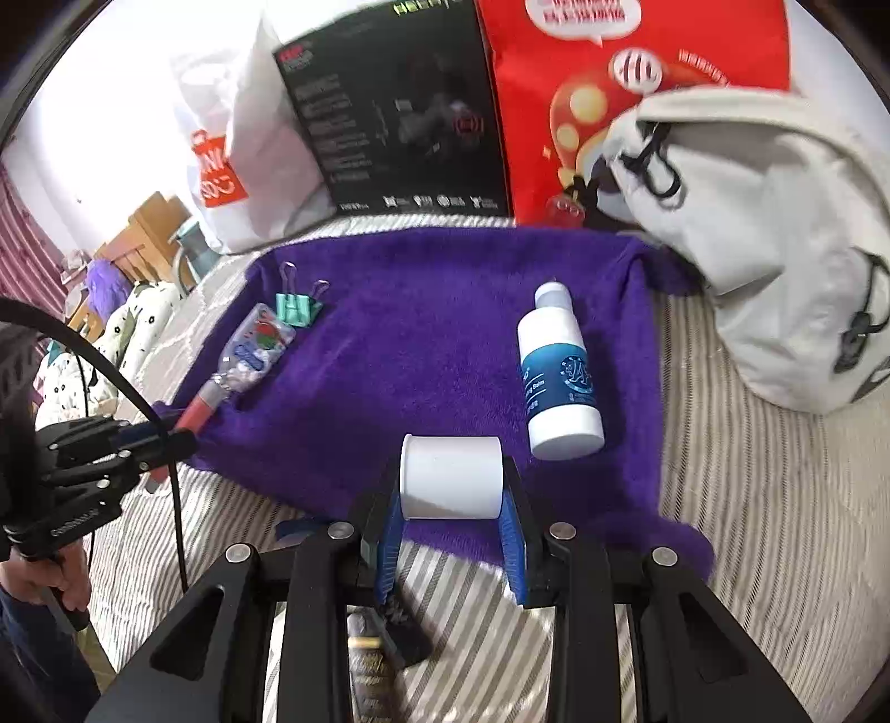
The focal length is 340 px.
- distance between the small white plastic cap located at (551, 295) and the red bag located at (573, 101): 145 mm.
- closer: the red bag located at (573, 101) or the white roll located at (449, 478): The white roll.
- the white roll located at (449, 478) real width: 32 mm.
